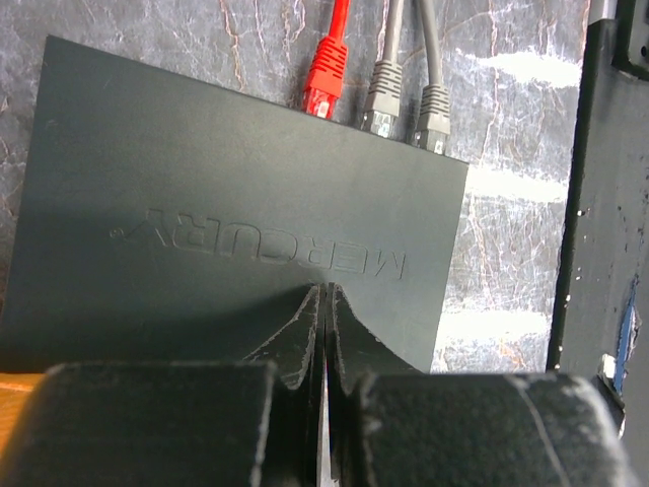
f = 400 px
Which has more distance from the camera: the spot at pixel <316, 327> or the switch near <234, 224>?
[A] the spot at pixel <316, 327>
[B] the switch near <234, 224>
Answer: [B]
Which is further off, the spot at pixel <55, 441> or the spot at pixel <552, 87>?
[A] the spot at pixel <55, 441>
[B] the spot at pixel <552, 87>
Answer: [B]
What's the distance between the spot at pixel <159, 184> and the switch near <234, 224>?
[A] 12.9 cm
[B] 2.7 cm
[C] 5.9 cm
Answer: [B]
Give me the depth of the spot at pixel <159, 184>.
[A] 20.9 cm
[B] 12.8 cm
Answer: [B]
How far off is the spot at pixel <316, 327> from the spot at pixel <460, 128>?
[A] 146.2 cm
[B] 67.9 cm
[C] 31.5 cm
[D] 14.6 cm
Answer: [D]
Quick one: the spot at pixel <72, 156> or the spot at pixel <406, 110>, which is farther out from the camera?
[A] the spot at pixel <406, 110>
[B] the spot at pixel <72, 156>
Answer: [A]
How far off is the spot at pixel <552, 87> from the spot at pixel <72, 156>?
[A] 13.4 cm
[B] 24.1 cm
Answer: [B]
